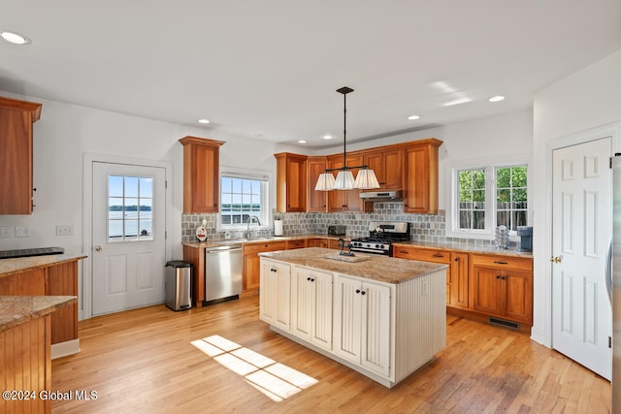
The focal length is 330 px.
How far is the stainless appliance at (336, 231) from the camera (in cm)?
630.1
